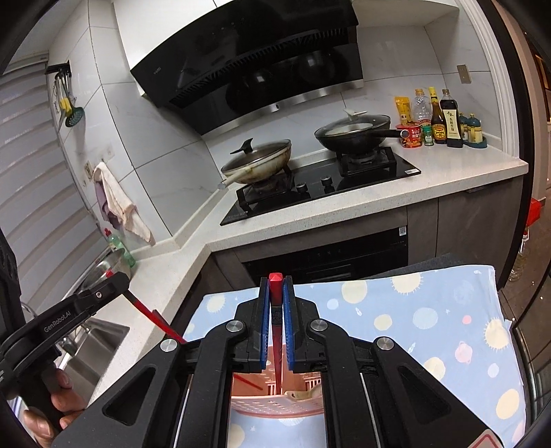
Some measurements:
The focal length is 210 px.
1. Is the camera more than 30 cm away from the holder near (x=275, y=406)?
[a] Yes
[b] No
[b] No
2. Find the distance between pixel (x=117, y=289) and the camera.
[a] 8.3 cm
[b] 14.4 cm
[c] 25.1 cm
[b] 14.4 cm
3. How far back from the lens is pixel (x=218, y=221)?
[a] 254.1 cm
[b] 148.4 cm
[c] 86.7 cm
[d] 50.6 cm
[c] 86.7 cm
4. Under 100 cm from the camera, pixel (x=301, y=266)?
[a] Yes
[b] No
[a] Yes
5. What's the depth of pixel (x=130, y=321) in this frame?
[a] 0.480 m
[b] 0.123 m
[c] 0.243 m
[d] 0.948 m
[a] 0.480 m
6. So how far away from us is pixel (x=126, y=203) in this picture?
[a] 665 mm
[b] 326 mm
[a] 665 mm
